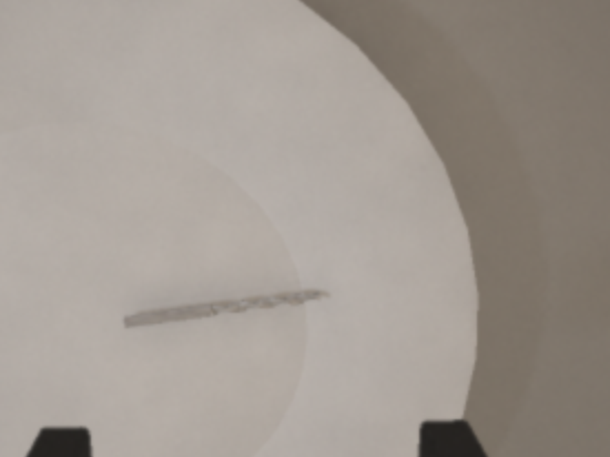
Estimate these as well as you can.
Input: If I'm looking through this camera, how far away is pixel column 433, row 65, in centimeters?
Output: Estimated at 19.6 cm.
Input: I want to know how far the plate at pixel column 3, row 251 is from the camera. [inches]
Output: 7.7 in from the camera.
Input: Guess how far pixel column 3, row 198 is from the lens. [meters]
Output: Roughly 0.190 m.
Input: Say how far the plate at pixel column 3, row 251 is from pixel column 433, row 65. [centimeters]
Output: 14.0 cm or so.
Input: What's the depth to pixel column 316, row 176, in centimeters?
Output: Looks like 19.1 cm.
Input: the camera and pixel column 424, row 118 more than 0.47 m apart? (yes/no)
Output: no
